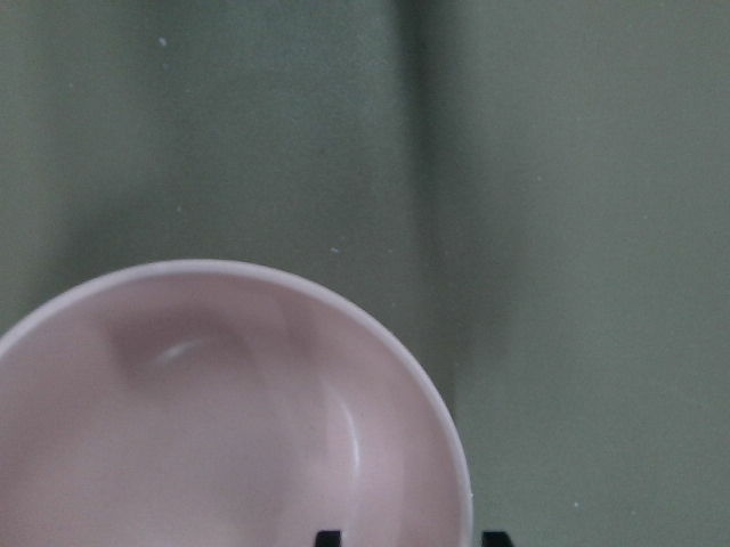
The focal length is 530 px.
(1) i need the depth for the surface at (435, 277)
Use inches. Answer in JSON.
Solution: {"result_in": 7.5}
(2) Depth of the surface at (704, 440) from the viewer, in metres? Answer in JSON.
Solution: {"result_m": 0.201}
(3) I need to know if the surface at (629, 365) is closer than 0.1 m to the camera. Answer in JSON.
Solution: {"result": false}
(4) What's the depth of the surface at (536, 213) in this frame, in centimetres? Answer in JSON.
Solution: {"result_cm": 19.3}
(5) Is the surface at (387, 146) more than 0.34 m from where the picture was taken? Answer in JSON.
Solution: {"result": false}
